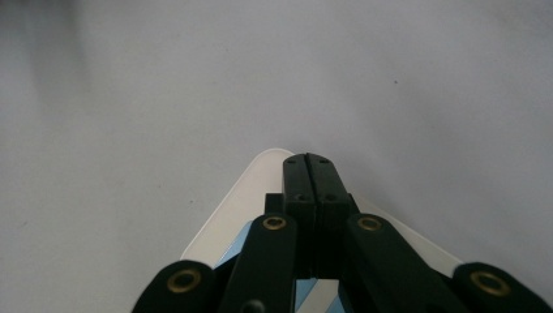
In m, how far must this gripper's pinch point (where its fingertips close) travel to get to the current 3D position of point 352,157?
0.042

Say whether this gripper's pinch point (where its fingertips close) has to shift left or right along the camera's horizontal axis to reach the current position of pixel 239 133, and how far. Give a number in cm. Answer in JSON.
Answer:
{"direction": "left", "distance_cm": 2.9}

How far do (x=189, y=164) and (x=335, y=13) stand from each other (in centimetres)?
12.6

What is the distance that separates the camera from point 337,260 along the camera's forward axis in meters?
0.075

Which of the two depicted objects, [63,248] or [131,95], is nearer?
[63,248]

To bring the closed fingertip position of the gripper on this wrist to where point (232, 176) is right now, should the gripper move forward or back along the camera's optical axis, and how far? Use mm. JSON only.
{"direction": "forward", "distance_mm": 40}

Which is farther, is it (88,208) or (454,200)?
(88,208)

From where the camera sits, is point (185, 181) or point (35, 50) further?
point (35, 50)

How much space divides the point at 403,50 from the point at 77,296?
220mm

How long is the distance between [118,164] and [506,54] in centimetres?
22.1

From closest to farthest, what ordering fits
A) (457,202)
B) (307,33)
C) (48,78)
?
1. (457,202)
2. (307,33)
3. (48,78)

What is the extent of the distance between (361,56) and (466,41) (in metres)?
0.054

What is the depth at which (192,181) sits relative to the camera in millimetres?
157

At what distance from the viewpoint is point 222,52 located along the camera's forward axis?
0.182 metres

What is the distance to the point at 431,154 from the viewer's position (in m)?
0.134

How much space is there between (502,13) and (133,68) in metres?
0.224

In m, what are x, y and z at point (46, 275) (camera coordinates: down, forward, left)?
(0.067, 0.157, 0.128)

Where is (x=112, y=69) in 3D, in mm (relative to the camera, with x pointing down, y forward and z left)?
(-61, 199, 115)

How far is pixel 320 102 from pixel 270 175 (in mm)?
59

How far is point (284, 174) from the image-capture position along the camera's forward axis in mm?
90

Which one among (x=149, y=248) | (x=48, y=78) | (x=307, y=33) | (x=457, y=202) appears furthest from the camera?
(x=48, y=78)

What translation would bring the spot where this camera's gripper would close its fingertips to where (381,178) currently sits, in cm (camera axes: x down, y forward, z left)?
(0.4, 2.3, -4.2)

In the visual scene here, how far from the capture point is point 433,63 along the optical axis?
14.9 cm

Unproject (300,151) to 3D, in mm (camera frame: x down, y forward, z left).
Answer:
(-2, 149, -13)

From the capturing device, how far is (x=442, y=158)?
0.434 ft

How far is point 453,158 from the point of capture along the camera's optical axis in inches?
5.16

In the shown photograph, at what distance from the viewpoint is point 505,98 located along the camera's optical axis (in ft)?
0.442
